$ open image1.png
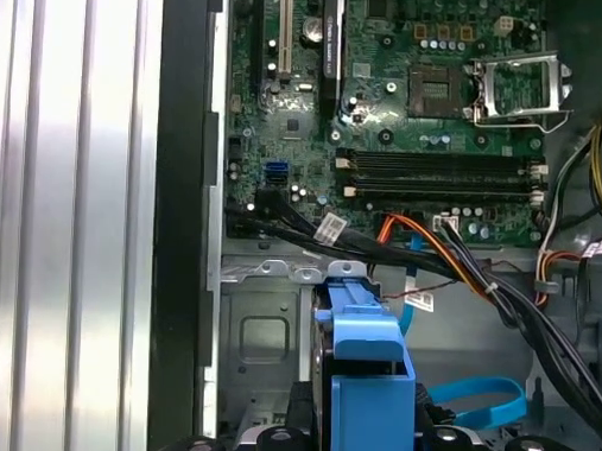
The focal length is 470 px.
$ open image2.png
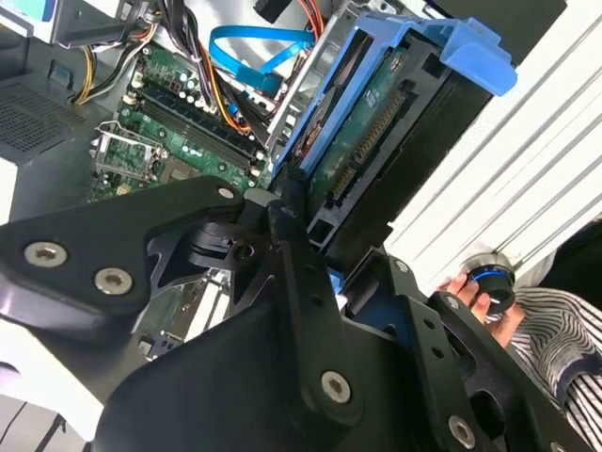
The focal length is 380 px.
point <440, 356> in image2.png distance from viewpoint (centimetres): 8.4
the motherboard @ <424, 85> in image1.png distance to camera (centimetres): 35.7
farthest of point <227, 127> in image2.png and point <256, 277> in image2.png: point <227, 127> in image2.png
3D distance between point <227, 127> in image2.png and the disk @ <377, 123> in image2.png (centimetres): 30.5
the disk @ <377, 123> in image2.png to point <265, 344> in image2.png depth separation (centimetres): 3.8
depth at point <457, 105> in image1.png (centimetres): 35.5
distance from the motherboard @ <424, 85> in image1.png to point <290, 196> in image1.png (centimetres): 13.4
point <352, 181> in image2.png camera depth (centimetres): 11.9
